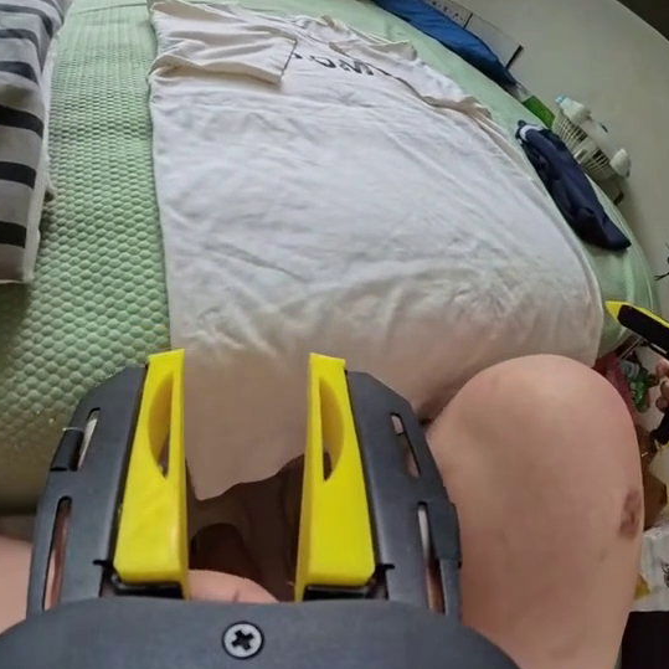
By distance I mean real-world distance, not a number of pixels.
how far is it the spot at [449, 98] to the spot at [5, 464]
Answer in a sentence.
The segment joining the spot at [449, 98] and the spot at [5, 464] has a length of 28.4 inches.
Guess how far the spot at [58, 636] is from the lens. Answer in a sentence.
The range from the camera to the spot at [58, 636] is 1.2 inches.
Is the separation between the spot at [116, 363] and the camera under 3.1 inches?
Nope.
